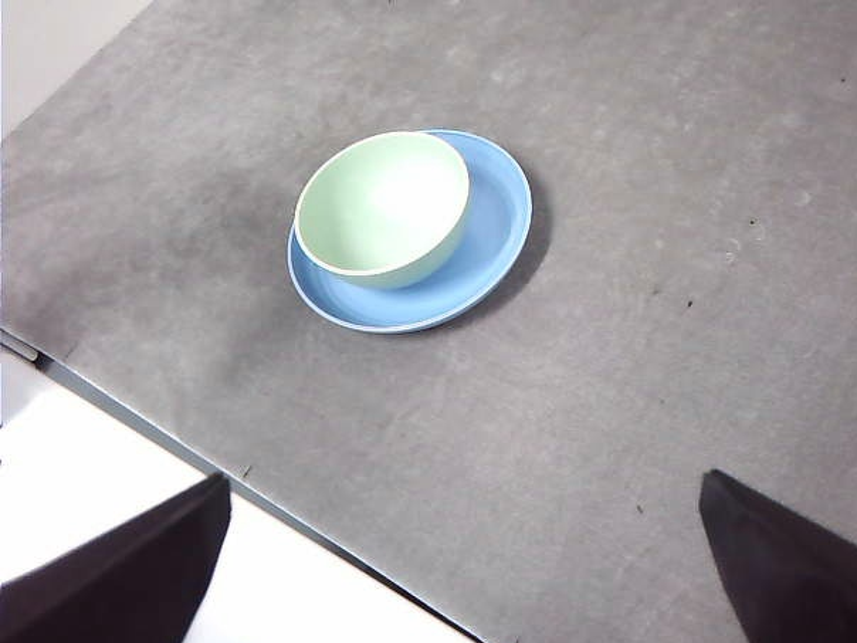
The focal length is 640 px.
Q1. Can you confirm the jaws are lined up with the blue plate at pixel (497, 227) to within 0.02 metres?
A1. no

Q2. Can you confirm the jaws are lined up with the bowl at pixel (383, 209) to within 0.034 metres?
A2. no

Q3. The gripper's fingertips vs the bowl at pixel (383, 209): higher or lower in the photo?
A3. lower

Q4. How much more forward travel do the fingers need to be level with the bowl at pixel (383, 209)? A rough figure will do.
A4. around 43 centimetres

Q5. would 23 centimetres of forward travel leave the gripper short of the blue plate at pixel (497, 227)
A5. yes

